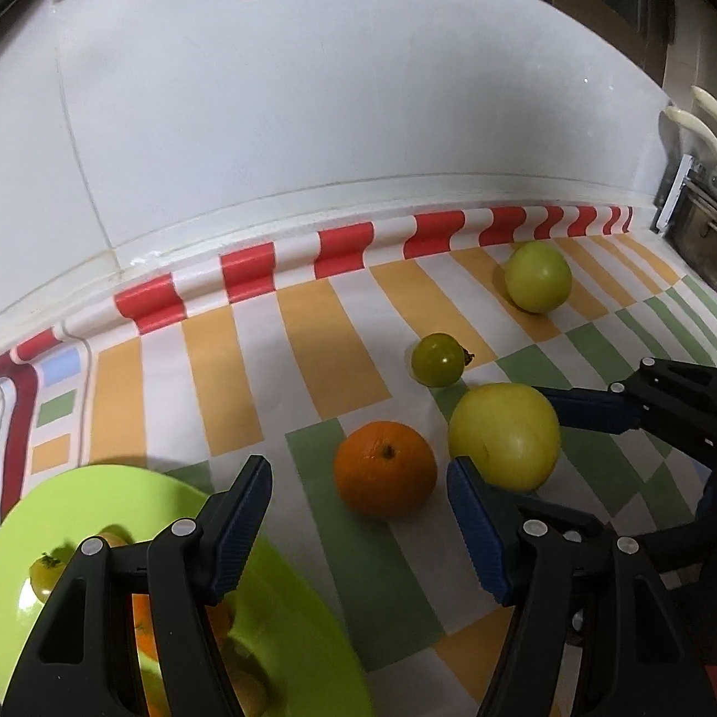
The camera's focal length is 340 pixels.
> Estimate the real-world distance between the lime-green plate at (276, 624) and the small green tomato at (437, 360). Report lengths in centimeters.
14
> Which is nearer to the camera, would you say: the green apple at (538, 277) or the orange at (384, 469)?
orange
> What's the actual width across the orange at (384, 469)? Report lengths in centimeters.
4
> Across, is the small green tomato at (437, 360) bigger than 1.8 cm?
yes
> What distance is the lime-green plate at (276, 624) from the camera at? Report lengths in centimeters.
9
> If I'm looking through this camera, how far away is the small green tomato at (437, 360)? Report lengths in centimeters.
16
